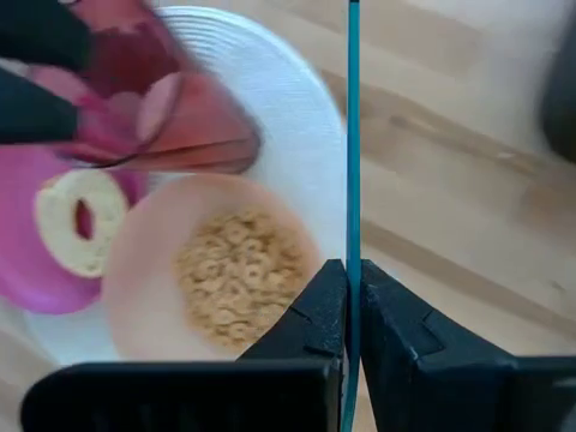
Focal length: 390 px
(1) Along the viewing direction, how far away is the spot at x=499, y=334, in millimetres? Roughly is fine.
Solution: 287mm
(2) Along the viewing direction, how far away is the spot at x=283, y=269, in millimetres? Roughly is fine.
Solution: 309mm
(3) Along the viewing direction, how far away is the spot at x=325, y=22, in millimetres? Roughly is fine.
Solution: 333mm
(4) Along the viewing direction, how far away is the spot at x=130, y=156, in millimetres? Roughly is fine.
Solution: 199mm
(5) Along the viewing direction, how far away is the spot at x=165, y=208, in millimetres? Roughly is fine.
Solution: 309mm
(6) Along the viewing direction, how far away is the spot at x=280, y=250, in millimetres? Roughly is fine.
Solution: 310mm
(7) The spot at x=165, y=208 to the spot at x=516, y=45, how far, in millimetres? Roughly is fine.
Solution: 303mm
